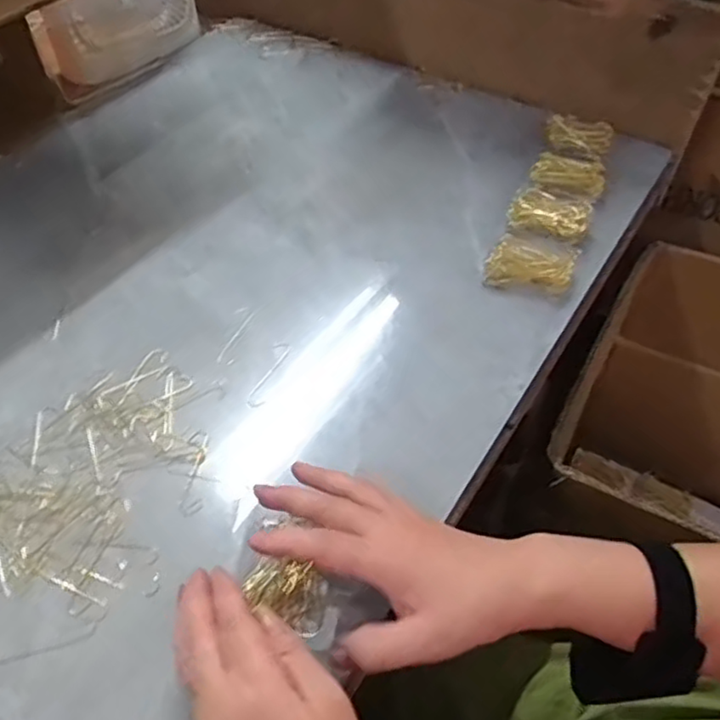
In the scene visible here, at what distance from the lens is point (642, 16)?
2.194ft

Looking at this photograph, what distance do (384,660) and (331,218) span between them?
1.379 ft

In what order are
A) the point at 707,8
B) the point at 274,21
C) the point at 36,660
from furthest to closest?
the point at 274,21 → the point at 707,8 → the point at 36,660

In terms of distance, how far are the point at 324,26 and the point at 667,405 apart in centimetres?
67.9

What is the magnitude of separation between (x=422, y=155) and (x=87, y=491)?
0.480m

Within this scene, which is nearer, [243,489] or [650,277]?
[243,489]

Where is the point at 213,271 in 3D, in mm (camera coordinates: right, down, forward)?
(-131, -79, 601)

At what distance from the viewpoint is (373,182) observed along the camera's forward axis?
69.4 cm

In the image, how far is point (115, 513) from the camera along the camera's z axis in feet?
1.450

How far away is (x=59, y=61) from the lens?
0.864 meters

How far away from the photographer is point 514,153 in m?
0.723

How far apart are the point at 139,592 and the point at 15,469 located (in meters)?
0.137

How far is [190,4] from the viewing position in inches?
35.66

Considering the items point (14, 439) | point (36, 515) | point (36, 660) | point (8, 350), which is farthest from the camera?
point (8, 350)

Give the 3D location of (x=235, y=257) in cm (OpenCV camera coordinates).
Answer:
(-11.3, -9.3, 61.5)

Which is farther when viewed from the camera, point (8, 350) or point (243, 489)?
point (8, 350)

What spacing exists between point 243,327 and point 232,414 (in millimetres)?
88

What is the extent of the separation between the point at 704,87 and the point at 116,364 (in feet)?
2.091

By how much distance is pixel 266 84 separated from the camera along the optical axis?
0.820 metres

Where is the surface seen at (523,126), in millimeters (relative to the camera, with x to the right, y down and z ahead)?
(183, -261, 753)

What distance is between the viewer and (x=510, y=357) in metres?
0.539

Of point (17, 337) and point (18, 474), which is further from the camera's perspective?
point (17, 337)

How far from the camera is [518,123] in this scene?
2.498 ft
